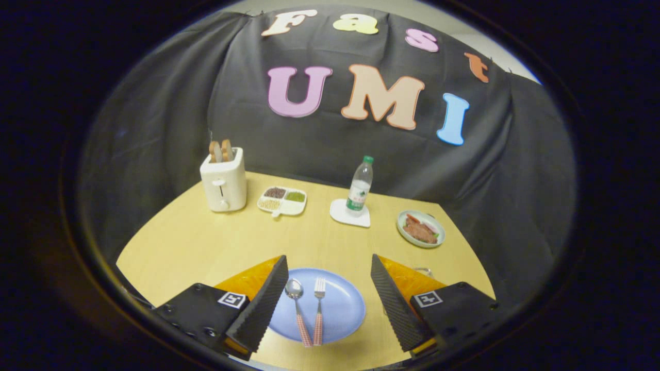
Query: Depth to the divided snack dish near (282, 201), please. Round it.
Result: About 56 cm
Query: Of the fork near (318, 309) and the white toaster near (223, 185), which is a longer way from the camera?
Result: The white toaster
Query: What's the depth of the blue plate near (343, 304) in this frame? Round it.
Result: About 26 cm
